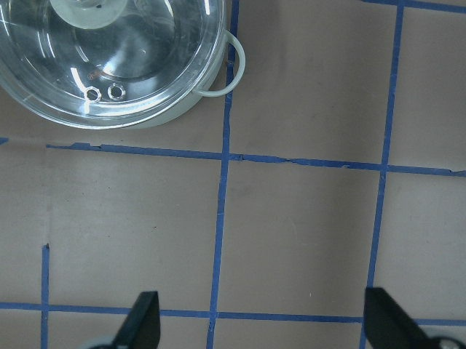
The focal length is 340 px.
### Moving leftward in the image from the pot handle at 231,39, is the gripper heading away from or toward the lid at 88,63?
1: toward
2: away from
1: toward

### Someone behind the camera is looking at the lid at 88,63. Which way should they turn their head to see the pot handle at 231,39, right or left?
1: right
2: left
1: right

